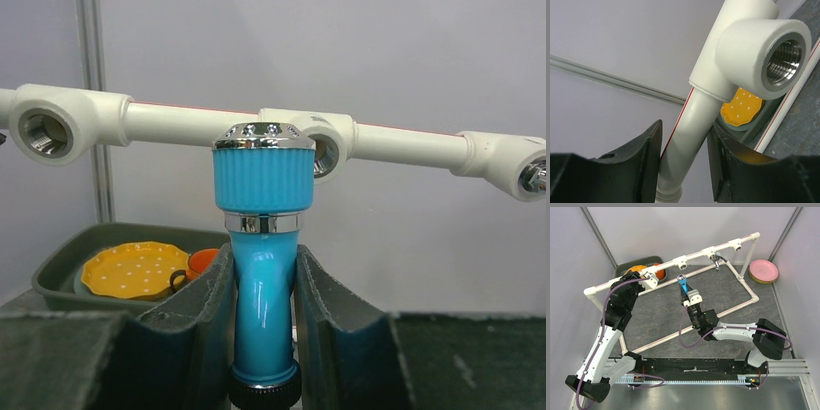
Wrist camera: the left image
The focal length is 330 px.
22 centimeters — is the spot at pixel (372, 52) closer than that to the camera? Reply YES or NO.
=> NO
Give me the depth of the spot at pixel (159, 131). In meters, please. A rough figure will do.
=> 0.21
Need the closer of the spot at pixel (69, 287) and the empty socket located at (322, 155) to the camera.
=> empty socket located at (322, 155)
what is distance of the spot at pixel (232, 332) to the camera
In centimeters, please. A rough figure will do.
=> 12
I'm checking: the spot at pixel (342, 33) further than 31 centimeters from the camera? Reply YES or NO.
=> YES
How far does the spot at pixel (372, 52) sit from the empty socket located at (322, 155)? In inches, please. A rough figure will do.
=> 17
